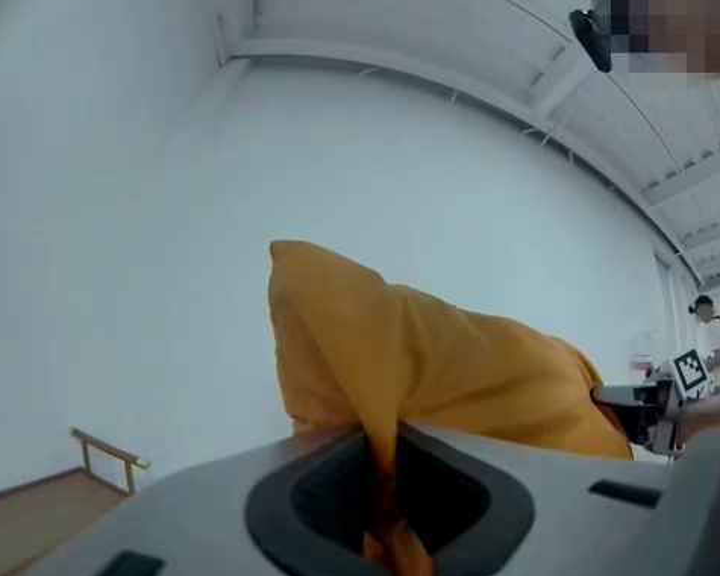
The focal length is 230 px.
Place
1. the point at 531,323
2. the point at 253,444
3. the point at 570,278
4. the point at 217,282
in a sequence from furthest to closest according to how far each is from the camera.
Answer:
the point at 570,278 > the point at 531,323 > the point at 217,282 > the point at 253,444

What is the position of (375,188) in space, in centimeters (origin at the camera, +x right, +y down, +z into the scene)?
(5.9, -42.3, 93.7)

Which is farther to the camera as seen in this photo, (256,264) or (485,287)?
(485,287)

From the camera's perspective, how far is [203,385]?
630 millimetres

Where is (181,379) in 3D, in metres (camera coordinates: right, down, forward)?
(-0.596, 0.287, 0.623)

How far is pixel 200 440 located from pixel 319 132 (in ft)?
4.370

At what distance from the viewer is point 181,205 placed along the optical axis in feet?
2.588

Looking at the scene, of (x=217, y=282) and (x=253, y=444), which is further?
(x=217, y=282)

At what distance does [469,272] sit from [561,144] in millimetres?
1688

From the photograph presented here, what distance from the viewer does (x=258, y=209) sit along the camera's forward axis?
831 mm

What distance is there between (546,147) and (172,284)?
2.497m

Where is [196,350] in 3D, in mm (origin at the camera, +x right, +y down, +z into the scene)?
(-542, 196, 658)

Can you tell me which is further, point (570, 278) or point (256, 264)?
point (570, 278)

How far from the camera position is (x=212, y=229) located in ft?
2.566

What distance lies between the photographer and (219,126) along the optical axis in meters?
0.930

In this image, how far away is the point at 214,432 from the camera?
1.938ft

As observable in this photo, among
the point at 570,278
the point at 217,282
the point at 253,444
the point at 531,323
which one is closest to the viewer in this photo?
the point at 253,444

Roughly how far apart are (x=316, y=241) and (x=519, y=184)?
121.7 cm

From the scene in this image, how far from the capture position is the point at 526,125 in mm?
1296

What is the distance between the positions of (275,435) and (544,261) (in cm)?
142.6

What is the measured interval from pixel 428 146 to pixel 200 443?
159.6 centimetres

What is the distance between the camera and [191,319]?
68.4cm

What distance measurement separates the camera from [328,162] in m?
0.944
